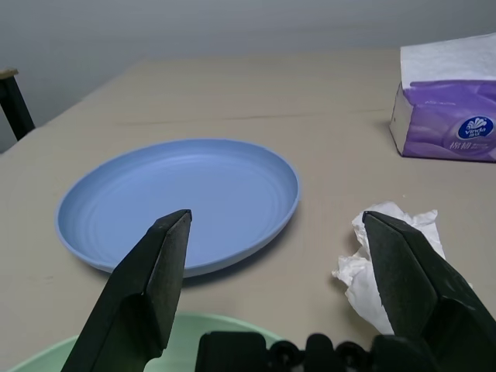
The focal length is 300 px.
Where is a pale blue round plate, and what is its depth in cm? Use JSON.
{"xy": [183, 201], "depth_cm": 26.2}
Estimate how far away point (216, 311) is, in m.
0.173
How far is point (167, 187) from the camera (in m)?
0.282
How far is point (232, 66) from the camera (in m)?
0.833
